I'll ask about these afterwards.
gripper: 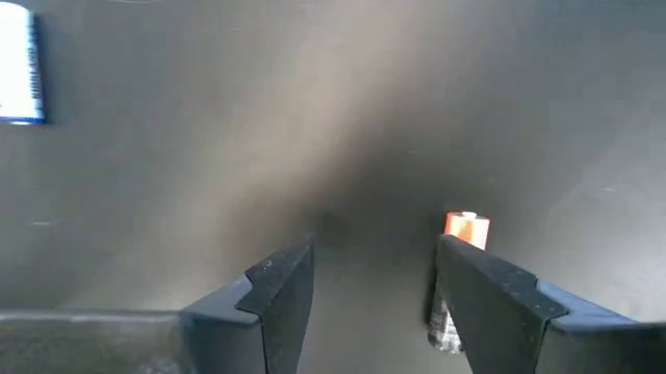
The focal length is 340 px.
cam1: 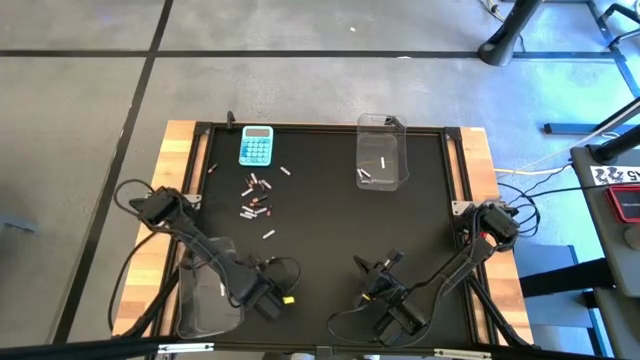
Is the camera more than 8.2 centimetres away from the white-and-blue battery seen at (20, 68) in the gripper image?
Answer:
yep
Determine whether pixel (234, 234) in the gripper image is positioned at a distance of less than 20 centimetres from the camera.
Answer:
yep
